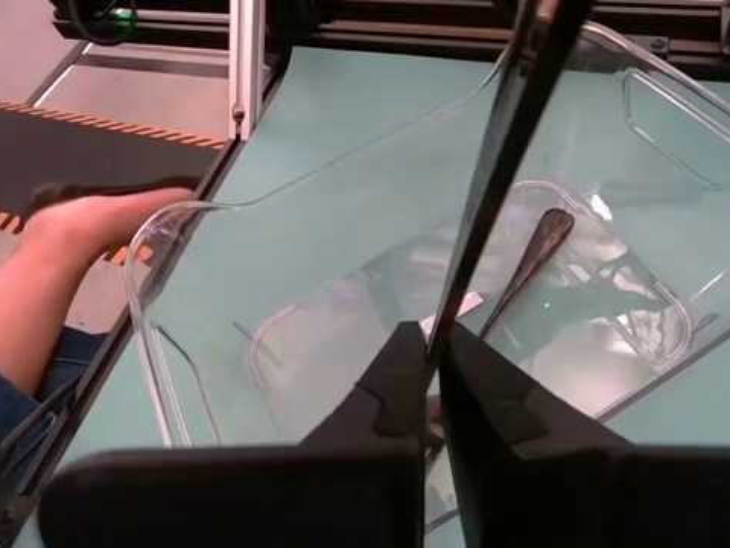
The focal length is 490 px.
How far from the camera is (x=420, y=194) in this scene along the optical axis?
33.4 cm

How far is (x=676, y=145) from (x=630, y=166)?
34mm

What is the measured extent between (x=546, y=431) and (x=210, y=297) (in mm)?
291

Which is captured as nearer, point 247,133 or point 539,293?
point 539,293

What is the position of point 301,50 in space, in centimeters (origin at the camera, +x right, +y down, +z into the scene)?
(-5.6, -19.7, 43.9)

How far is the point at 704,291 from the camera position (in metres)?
0.26

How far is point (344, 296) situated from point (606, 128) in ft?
0.69

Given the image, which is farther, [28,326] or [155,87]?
[155,87]

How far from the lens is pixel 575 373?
0.25m

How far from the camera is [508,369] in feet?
0.27

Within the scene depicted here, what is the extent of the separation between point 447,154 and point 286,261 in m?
0.13

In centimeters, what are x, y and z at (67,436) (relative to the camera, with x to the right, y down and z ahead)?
(-17.3, 9.4, 29.1)

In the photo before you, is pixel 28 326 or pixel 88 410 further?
pixel 28 326

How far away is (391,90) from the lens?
393 mm

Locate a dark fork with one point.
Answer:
(505, 168)

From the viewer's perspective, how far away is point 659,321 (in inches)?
10.18

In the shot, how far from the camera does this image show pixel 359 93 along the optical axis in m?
0.40

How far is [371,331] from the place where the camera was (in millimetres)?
290
